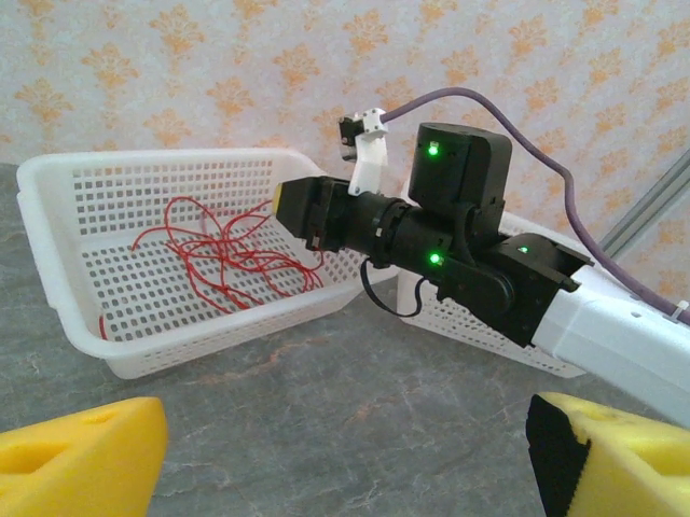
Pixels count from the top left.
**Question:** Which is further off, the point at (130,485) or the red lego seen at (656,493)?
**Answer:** not visible

